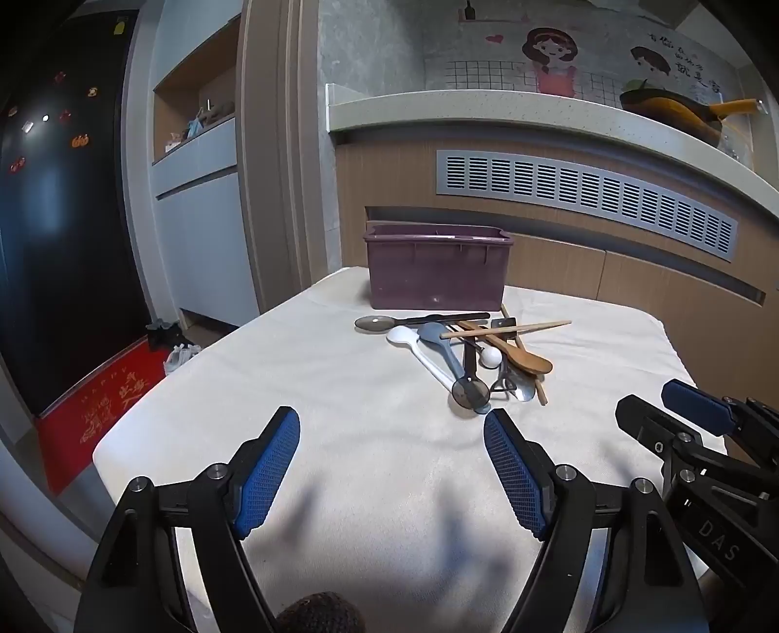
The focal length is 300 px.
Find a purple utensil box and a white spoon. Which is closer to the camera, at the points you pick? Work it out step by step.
Purple utensil box: at (423, 267), depth ~ 37.3 cm
White spoon: at (401, 335), depth ~ 33.6 cm
Depths: 33.6 < 37.3
Answer: white spoon
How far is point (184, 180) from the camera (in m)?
0.94
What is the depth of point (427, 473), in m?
0.19
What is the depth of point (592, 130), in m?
0.29
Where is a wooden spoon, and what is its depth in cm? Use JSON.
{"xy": [536, 365], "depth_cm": 26.4}
